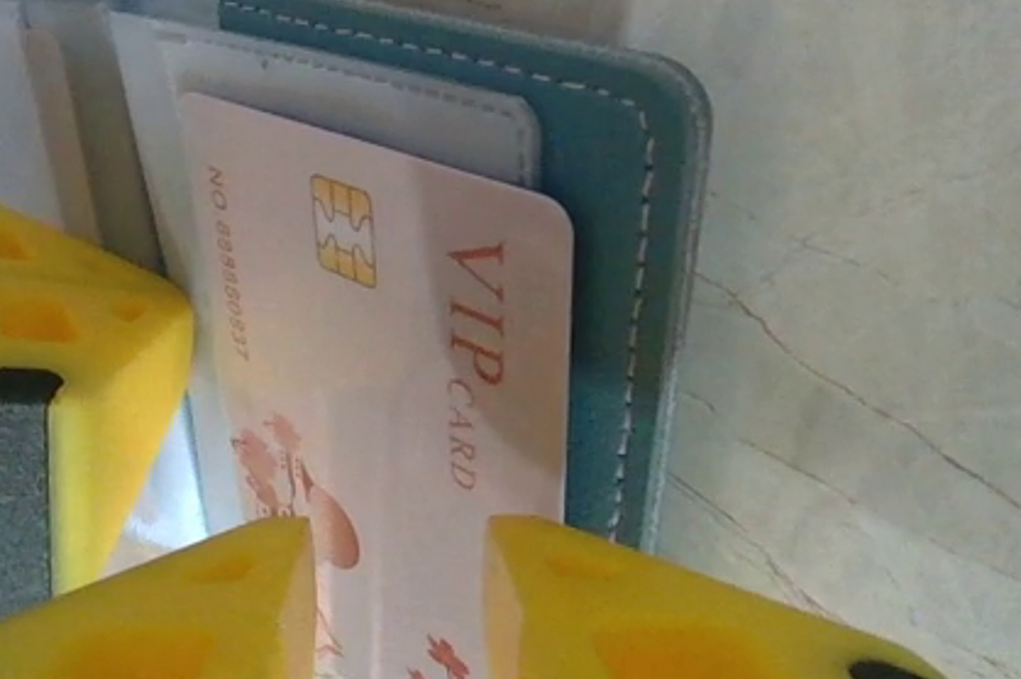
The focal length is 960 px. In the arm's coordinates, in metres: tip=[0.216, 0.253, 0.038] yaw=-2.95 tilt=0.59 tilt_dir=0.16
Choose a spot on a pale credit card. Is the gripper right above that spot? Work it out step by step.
Pale credit card: pixel (384, 291)
Going straight down, the gripper lands at: (486, 461)
Error right in the picture ≈ -0.014 m
Error up in the picture ≈ 0.018 m
Picture right, in the arm's axes = (cos(yaw), sin(yaw)) = (cos(-2.95), sin(-2.95)) = (-0.982, -0.190)
Picture up, in the arm's axes = (-sin(yaw), cos(yaw)) = (0.190, -0.982)
Move = error right × picture right + error up × picture up = -0.014 × (-0.982, -0.190) + 0.018 × (0.190, -0.982) = (0.017, -0.015) m
Target = tip + move = (0.216, 0.253) + (0.017, -0.015) = (0.233, 0.238) m
Distance to move = √(0.017² + (-0.015)²) = 0.023 m
Lined up (within 0.02 m)? 0.023 ≥ 0.02, so no
